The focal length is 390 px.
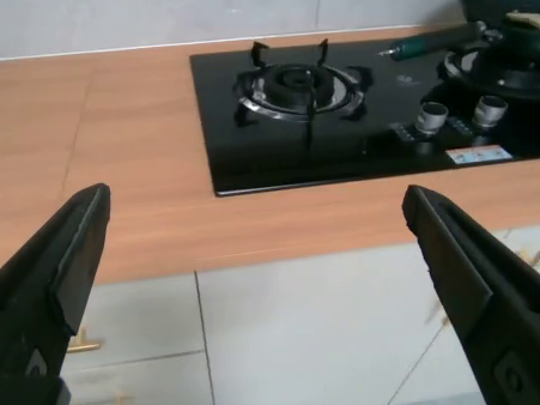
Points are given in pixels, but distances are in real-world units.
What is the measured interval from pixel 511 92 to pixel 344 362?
55.1 centimetres

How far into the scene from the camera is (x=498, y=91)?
679mm

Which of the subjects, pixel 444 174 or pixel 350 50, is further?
pixel 350 50

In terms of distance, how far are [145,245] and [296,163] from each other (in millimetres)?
230

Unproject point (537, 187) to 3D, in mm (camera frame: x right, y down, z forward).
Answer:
(341, -19, 539)

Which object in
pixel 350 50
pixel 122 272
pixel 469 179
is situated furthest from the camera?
pixel 350 50

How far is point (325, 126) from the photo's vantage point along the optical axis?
1.984 feet

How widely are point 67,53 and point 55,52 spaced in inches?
0.95

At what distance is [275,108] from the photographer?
24.54 inches

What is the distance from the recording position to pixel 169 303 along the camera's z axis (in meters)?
0.46

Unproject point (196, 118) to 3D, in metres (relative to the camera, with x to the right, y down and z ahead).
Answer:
(-0.115, -0.132, 0.604)

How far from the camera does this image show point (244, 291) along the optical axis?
48.3 centimetres

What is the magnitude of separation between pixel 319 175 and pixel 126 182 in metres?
0.25

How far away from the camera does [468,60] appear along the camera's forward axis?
0.73 meters

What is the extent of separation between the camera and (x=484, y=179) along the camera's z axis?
0.54 meters

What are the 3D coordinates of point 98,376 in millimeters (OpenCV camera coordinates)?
(-265, 270, 580)

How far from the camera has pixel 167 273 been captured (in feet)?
1.34

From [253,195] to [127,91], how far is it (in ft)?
1.10

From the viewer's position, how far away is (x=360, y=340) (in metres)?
0.69

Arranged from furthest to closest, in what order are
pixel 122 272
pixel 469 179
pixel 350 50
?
pixel 350 50, pixel 469 179, pixel 122 272

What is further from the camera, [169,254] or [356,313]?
[356,313]

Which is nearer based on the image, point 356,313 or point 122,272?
point 122,272

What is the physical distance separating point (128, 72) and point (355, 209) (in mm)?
492
